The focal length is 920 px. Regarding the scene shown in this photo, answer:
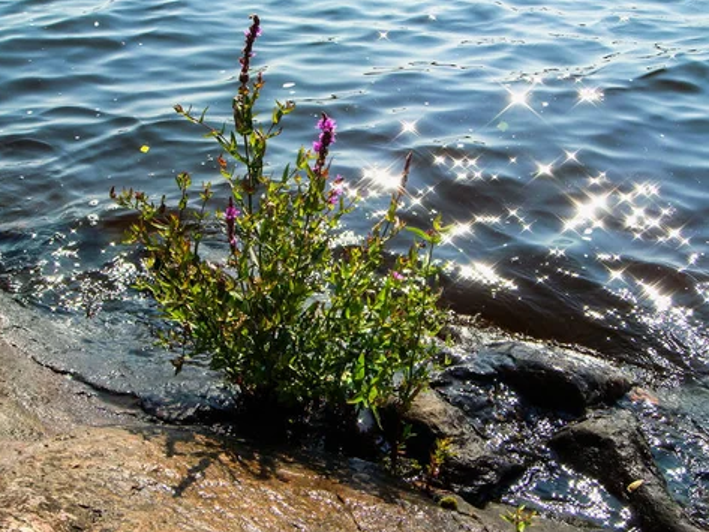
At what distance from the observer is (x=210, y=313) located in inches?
166

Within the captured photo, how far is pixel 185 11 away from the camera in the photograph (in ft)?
40.0

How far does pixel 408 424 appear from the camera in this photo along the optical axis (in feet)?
14.1

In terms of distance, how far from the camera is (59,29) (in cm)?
1145

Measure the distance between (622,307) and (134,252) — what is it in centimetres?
355

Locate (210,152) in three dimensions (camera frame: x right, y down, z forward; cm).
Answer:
(-132, -105, 852)

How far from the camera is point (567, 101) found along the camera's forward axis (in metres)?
9.89

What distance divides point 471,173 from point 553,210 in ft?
2.94

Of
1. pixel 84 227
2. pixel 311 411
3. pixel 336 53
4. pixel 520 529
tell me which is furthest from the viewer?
pixel 336 53

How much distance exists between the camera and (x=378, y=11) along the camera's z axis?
40.7 feet

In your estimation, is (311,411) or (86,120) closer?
(311,411)

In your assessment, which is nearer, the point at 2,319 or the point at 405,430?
the point at 405,430

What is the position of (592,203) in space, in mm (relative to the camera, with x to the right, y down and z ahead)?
(2096, -554, 8049)

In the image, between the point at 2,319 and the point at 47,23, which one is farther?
the point at 47,23

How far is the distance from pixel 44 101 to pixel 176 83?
4.44ft

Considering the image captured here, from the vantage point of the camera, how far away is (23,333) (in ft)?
17.3

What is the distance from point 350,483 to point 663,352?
10.0 feet

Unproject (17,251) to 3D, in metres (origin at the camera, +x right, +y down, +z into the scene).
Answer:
(-2.39, -0.11, 6.61)

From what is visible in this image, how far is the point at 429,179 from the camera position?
8287mm

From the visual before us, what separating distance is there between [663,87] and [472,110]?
2.41 meters

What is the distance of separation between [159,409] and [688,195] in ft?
18.0

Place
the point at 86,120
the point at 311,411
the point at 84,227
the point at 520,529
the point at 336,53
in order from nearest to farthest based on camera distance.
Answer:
the point at 520,529 → the point at 311,411 → the point at 84,227 → the point at 86,120 → the point at 336,53

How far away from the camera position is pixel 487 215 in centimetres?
783
